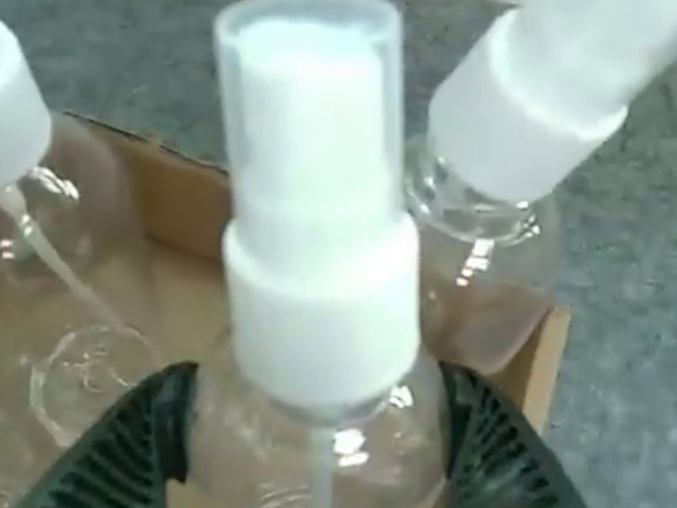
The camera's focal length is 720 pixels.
Operator: depth from camera for the spot at (213, 327)
Robot: 20.9 cm.
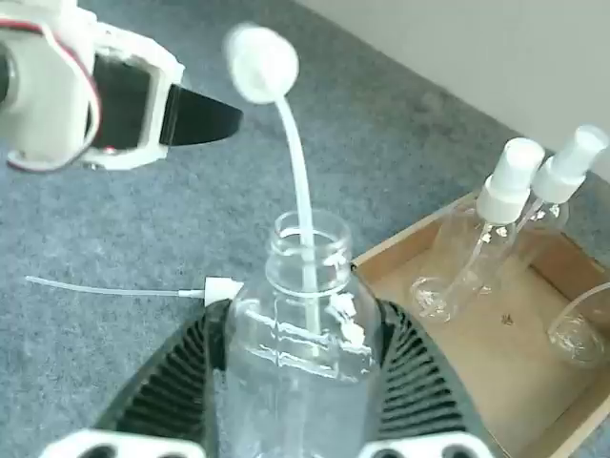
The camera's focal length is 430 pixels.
Operator: depth from camera for the spot at (320, 341)
Robot: 12.1 cm.
